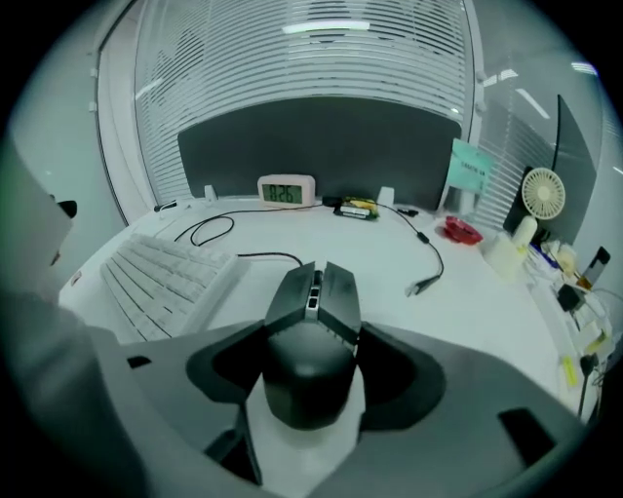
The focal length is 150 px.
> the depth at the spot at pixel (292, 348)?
Around 3.2 inches
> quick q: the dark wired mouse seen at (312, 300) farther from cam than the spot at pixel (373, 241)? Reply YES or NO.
NO
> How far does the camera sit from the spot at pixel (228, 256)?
Around 7.0 inches
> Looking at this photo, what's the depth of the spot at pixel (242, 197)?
Around 16.4 inches
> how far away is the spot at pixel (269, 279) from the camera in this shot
Around 6.8 inches
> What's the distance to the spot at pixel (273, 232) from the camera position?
Around 10.3 inches
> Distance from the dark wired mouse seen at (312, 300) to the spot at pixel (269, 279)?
Around 3.5 inches
